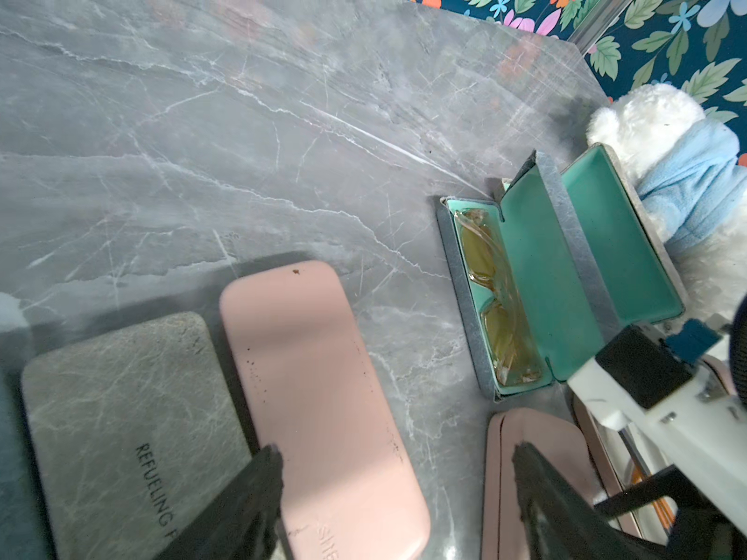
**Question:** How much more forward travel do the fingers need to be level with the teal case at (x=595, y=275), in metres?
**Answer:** 0.129 metres ahead.

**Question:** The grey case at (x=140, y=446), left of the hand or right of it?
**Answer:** Easy: left.

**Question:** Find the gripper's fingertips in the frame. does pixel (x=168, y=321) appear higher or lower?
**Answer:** In the frame, pixel (x=168, y=321) appears higher than the gripper's fingertips.

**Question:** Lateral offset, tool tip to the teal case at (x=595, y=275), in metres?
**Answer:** Should be 0.127 metres to the right.

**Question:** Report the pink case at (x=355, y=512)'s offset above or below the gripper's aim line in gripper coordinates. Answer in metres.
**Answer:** The gripper should go 0.078 metres down.

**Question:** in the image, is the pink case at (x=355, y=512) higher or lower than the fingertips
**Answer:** The pink case at (x=355, y=512) is lower in the image.

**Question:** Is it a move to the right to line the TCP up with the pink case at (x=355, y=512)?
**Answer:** no

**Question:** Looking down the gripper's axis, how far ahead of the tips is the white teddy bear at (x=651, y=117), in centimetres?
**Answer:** 32.4 centimetres ahead.

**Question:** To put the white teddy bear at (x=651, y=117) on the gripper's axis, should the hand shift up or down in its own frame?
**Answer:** You'd move up.

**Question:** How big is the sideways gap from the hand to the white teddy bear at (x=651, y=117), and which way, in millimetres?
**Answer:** Approximately 270 millimetres to the right.

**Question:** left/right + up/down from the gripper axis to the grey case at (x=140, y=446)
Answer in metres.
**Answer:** Go 0.112 metres to the left and 0.029 metres down.

